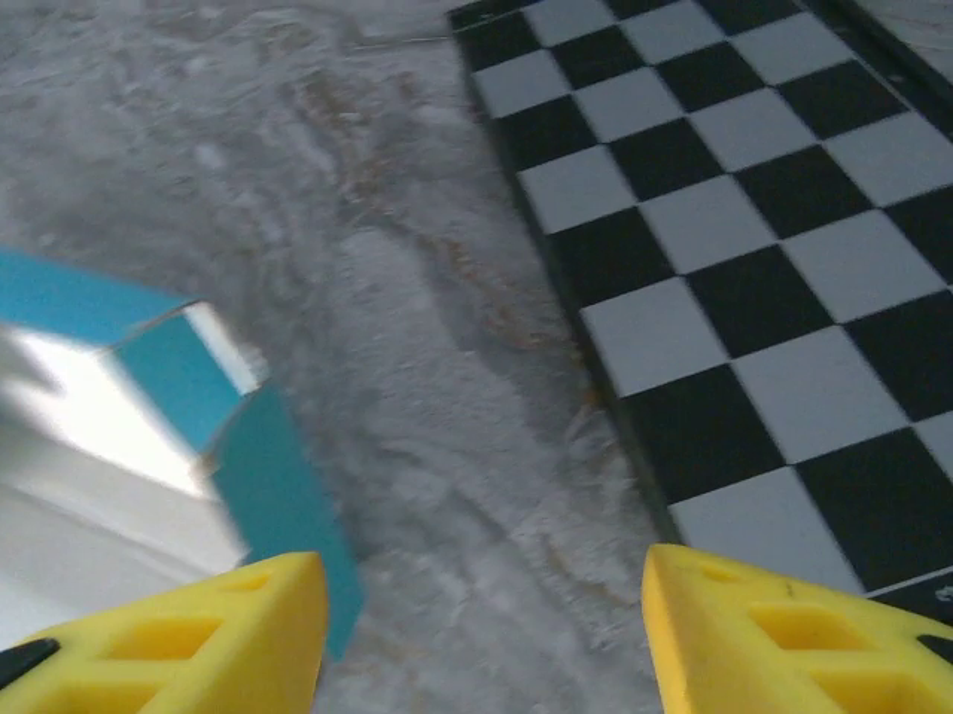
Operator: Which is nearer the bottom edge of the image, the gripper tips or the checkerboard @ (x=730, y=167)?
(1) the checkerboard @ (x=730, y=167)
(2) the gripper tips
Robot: 2
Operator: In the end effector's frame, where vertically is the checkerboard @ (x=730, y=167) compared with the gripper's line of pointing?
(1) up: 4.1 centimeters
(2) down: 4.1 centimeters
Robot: 1
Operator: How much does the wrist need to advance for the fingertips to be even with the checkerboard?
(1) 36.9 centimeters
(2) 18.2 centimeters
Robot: 2
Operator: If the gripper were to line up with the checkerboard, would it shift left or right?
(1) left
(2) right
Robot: 2
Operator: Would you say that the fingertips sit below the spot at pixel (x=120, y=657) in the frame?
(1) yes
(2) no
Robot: 2
